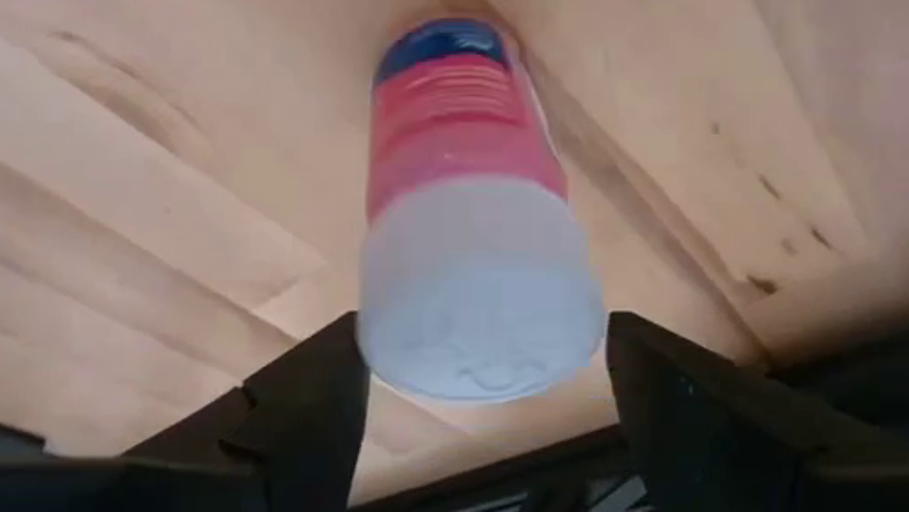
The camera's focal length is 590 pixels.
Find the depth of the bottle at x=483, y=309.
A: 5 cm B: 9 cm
B
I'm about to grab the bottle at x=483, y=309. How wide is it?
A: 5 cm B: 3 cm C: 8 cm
B
